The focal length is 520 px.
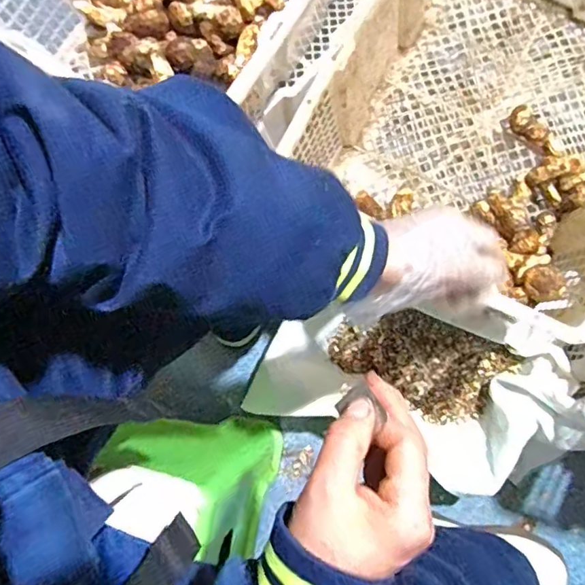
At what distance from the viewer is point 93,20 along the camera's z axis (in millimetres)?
668

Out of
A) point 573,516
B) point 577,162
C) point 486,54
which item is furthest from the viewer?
point 573,516

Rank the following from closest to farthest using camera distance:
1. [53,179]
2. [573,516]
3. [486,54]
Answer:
[53,179]
[486,54]
[573,516]

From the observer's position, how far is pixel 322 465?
10.98 inches

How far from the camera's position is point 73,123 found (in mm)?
246

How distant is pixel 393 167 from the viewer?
0.64m

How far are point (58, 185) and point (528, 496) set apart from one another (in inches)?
28.72

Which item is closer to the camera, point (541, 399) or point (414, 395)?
point (541, 399)

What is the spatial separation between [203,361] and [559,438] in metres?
0.51

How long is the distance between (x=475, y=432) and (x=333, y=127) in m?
0.45

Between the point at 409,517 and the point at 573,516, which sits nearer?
the point at 409,517

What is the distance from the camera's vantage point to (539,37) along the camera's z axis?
645mm

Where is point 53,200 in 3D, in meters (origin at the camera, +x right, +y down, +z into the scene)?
(-0.115, -0.045, 0.257)

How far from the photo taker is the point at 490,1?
659 millimetres

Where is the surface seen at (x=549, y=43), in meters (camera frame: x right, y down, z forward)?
(0.339, -0.329, 0.640)

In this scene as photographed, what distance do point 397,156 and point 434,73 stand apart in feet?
0.43

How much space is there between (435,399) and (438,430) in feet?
0.14

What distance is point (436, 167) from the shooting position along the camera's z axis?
633 millimetres

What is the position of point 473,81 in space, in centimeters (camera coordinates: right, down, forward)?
(24.2, -28.1, 65.4)

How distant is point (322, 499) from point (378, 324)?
1.616 feet

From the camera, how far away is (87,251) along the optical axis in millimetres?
273

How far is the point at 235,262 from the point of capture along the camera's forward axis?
0.30 metres
